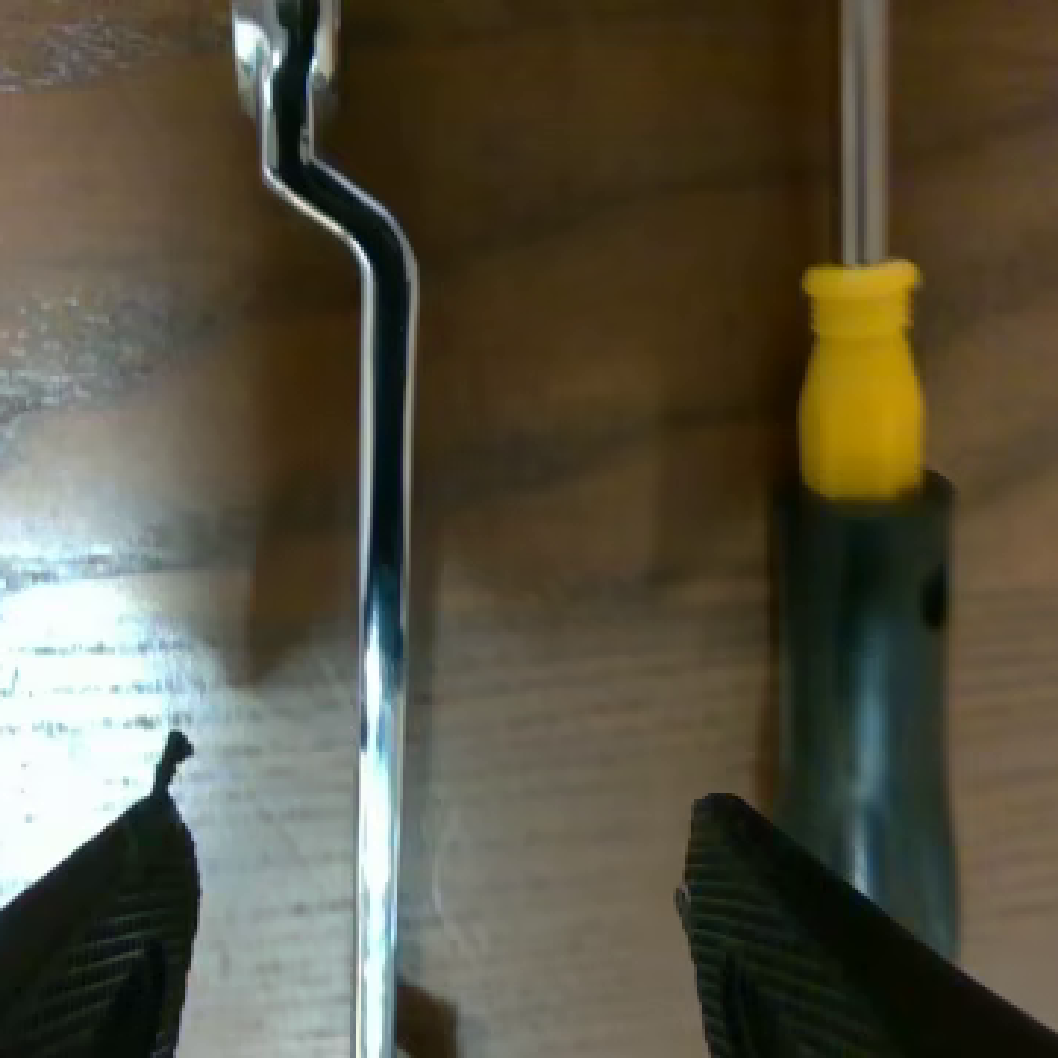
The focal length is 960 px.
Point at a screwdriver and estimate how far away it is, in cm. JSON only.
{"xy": [865, 515], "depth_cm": 9.9}
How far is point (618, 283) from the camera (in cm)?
10.4
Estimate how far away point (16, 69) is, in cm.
9.2
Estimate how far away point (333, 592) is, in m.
0.113
